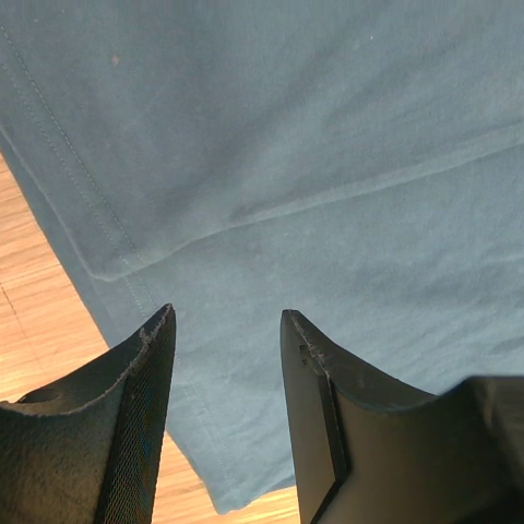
the blue cloth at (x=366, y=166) left/right of gripper	right
end effector to the blue cloth axial (inches)	2.7
